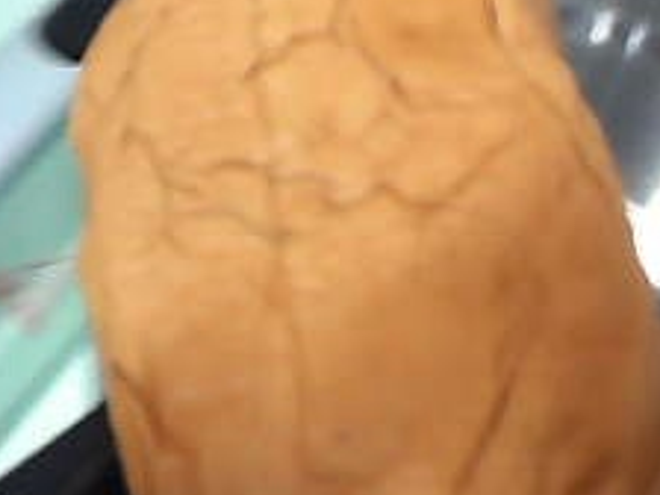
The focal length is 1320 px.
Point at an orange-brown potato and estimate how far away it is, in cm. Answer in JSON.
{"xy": [402, 413], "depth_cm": 8.7}
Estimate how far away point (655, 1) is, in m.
0.27
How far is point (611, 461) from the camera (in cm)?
9.5
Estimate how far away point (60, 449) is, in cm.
10.8
